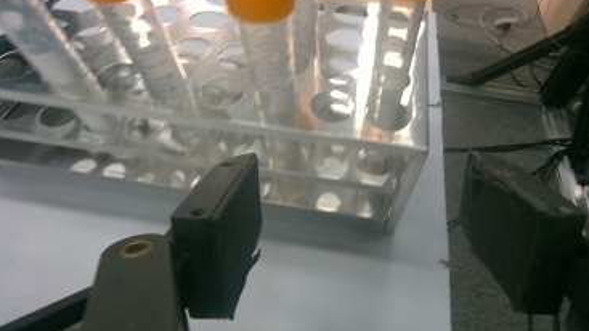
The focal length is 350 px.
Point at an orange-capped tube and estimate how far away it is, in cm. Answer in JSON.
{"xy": [260, 5], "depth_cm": 9.8}
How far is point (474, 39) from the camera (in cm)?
149.7
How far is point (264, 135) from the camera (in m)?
0.144
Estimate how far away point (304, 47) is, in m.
0.167
